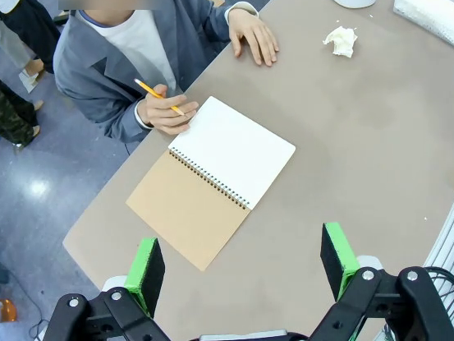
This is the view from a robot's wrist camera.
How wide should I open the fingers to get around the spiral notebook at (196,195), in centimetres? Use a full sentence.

From the image, the width of the spiral notebook at (196,195) is estimated at 28.3 centimetres.

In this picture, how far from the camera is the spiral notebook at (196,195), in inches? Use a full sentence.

The distance from the camera to the spiral notebook at (196,195) is 21.6 inches.

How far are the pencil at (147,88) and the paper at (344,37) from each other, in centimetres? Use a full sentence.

A straight line from the pencil at (147,88) to the paper at (344,37) would be 43.9 centimetres long.

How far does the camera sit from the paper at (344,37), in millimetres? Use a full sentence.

The camera sees the paper at (344,37) at a depth of 587 millimetres.

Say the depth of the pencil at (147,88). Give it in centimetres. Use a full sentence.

The camera sees the pencil at (147,88) at a depth of 56.0 centimetres.

